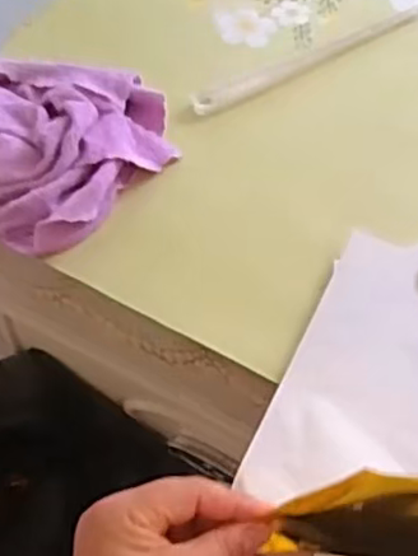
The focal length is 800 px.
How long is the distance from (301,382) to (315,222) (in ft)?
0.524

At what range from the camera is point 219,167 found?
0.684 meters

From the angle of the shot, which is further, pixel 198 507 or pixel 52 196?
pixel 52 196

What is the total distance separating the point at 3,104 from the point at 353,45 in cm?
32.3

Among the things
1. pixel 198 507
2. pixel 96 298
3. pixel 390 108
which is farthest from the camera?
pixel 390 108

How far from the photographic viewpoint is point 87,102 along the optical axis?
68.6cm

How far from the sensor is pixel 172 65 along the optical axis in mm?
759

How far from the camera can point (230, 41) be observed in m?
0.783

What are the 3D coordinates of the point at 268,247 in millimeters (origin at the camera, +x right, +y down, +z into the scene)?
(47, -23, 632)

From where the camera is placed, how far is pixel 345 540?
419mm

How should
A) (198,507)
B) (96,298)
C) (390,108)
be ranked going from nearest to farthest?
1. (198,507)
2. (96,298)
3. (390,108)

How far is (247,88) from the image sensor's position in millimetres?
742

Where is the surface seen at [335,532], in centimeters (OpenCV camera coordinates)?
(6.9, 13.8, 41.7)

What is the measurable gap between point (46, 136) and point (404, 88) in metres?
0.315

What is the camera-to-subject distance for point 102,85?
27.82 inches

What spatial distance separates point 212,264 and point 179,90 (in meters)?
0.193

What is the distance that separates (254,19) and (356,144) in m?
0.190

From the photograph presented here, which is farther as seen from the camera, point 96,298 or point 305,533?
point 96,298

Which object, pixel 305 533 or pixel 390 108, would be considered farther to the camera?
pixel 390 108

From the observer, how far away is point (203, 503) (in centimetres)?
38.8

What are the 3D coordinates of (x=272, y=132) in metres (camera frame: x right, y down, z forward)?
(0.055, -0.122, 0.705)

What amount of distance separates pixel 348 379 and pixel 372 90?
1.014 feet

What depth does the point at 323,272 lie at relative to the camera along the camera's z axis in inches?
24.05
